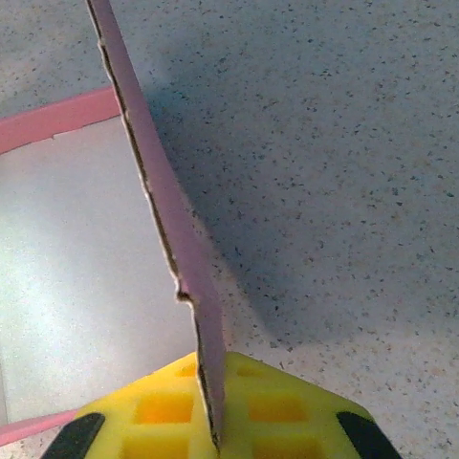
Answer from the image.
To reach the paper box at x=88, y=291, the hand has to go left.
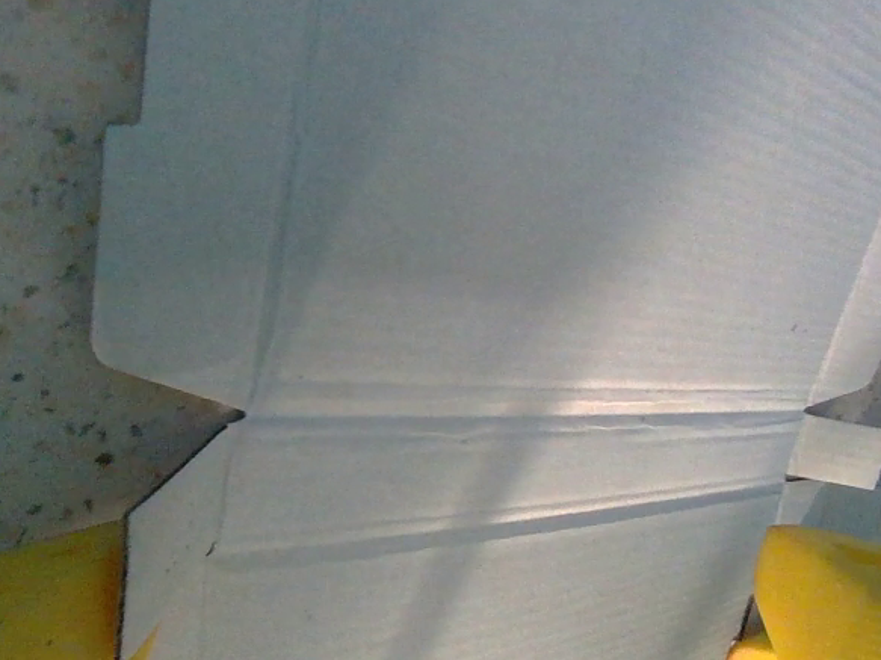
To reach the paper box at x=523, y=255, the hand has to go right.
